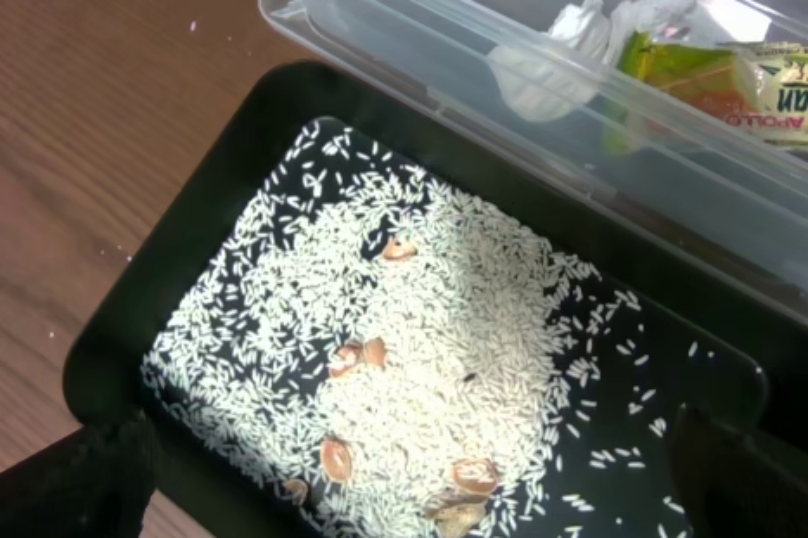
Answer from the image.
Euclidean distance to the black tray seen at (x=801, y=409) from fingertips (centimetres) ... 21
